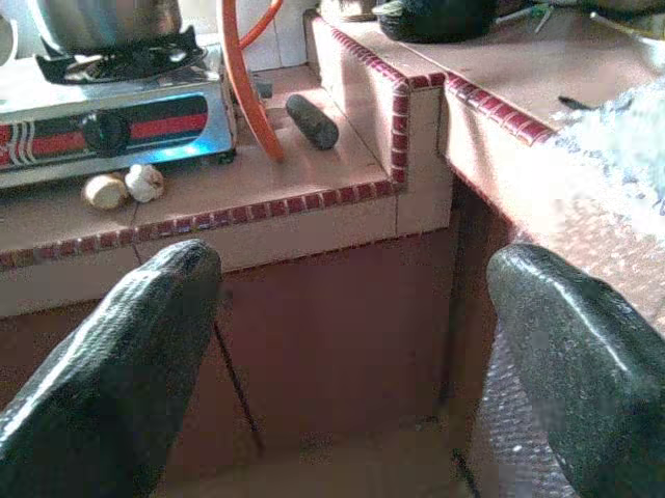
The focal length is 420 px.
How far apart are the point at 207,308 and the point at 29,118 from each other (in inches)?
20.04

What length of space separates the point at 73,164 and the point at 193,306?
0.482 meters

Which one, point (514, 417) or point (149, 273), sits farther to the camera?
point (514, 417)

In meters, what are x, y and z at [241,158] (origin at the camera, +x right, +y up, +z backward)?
(-0.116, 0.105, -0.529)

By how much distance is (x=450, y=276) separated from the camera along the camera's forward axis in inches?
24.31

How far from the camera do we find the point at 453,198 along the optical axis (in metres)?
0.479

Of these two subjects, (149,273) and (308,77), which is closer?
(149,273)

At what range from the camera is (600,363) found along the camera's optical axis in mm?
62

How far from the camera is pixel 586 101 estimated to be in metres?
0.314

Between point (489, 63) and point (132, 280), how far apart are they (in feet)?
1.423

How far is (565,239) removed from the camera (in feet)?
0.835

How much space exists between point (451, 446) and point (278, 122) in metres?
0.694

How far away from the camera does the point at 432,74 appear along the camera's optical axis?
403 mm

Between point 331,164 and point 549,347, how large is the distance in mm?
437

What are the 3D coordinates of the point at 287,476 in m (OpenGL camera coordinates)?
(-0.092, -0.467, -0.827)

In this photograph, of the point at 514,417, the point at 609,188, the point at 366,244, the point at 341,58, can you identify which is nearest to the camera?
the point at 609,188

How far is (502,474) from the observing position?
373mm

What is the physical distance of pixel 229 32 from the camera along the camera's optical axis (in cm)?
37.7

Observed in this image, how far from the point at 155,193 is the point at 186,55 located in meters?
0.251

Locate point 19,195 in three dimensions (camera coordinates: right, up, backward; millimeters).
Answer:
(-374, 54, -497)

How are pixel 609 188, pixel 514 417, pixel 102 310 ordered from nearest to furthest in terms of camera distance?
1. pixel 102 310
2. pixel 609 188
3. pixel 514 417

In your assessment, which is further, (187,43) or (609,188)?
(187,43)

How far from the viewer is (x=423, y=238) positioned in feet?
1.826
